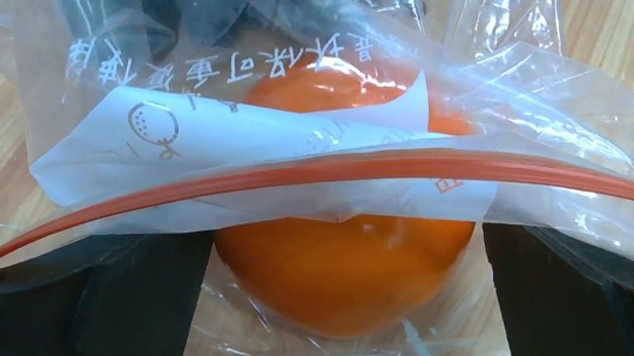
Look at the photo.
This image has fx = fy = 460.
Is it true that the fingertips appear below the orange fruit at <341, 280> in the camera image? Nope.
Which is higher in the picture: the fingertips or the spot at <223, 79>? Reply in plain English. In the picture, the spot at <223, 79> appears higher than the fingertips.
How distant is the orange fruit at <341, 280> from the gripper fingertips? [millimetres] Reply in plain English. From the end effector fingertips to the orange fruit at <341, 280> it is 42 mm.
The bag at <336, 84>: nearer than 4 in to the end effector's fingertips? yep
